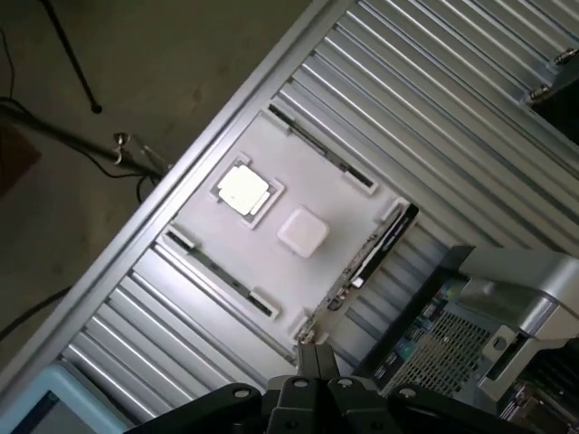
Query: Please tell me the depth of the spot at pixel (509, 206) as seen from the camera. No need to be exact.
Result: 0.4 m
Query: Please tell me the depth of the spot at pixel (476, 399) as seen from the camera. No need to be exact.
Result: 0.2 m
Query: Please tell me the depth of the spot at pixel (168, 75) as seen from the camera. No need to be exact.
Result: 1.3 m
Query: Please tell me the depth of the spot at pixel (67, 183) as seen from the camera. No need to be exact.
Result: 1.3 m
Query: Please tell me the depth of the spot at pixel (26, 73) as seen from the camera. No need to be exact.
Result: 1.3 m
Query: Please tell me the depth of the spot at pixel (165, 116) as seen from the camera. No need to be exact.
Result: 1.3 m
Query: How far is the spot at pixel (476, 399) from the spot at pixel (165, 116)? No need to be exact.
Result: 1.3 m
